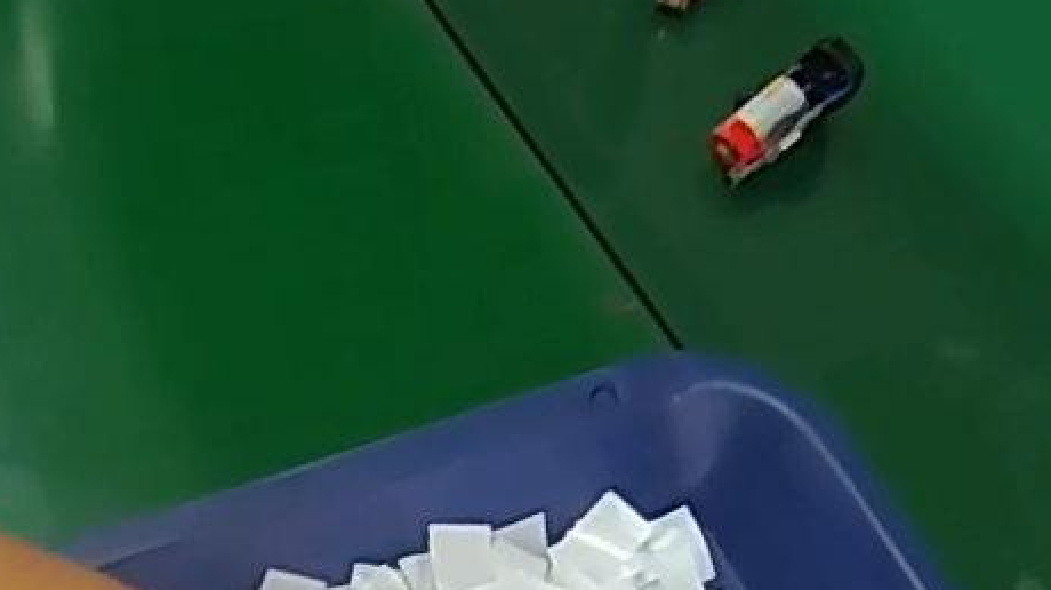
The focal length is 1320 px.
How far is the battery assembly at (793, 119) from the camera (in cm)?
40.3
